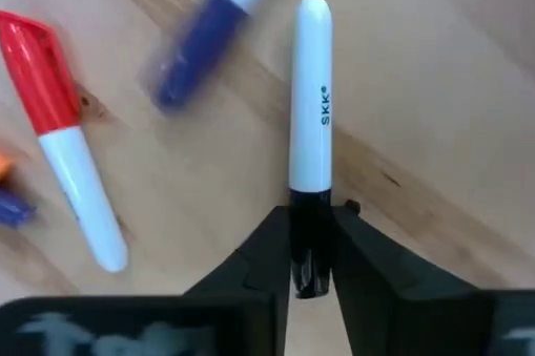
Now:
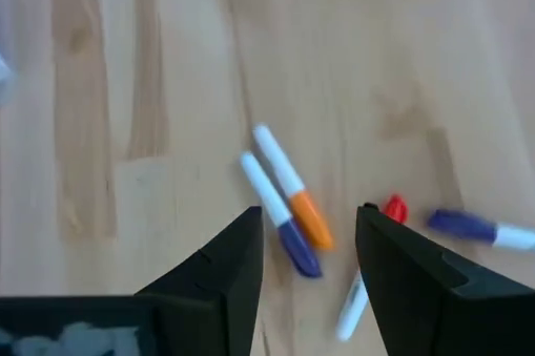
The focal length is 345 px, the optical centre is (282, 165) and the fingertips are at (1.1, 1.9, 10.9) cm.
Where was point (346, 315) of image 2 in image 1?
[86, 230]
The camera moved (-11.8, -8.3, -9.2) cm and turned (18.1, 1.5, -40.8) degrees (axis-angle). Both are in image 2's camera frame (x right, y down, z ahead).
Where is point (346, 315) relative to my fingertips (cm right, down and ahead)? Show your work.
In image 1: (86, 230)
Lens distortion: small
Without the rotation = (86, 230) rotated by (-18.1, -1.5, 40.8) degrees = (33, 181)
Shift in x = 33 - 346 = -313 px
Pixels from centre = 33 - 282 = -249 px
Depth = (focal length * move right - pixels from centre * move ahead) / shift = (345 * (-11.8) - (-249) * (-9.2)) / (-313) = (-4071 - 2290.8) / (-313) = -6361.8 / (-313) = 20.3 cm
Right of the camera = (x - centre x) * depth / focal length = (346 - 282) * 20.3 / 345 = 3.8 cm
Down from the camera = (y - centre y) * depth / focal length = (315 - 165) * 20.3 / 345 = 8.8 cm
From the fingertips = (right, down, depth) - fingertips = (3.8, 8.8, 20.3) - (1.1, 1.9, 10.9) = (2.7, 6.9, 9.4) cm
If I closed now, would that point be between the fingertips? no
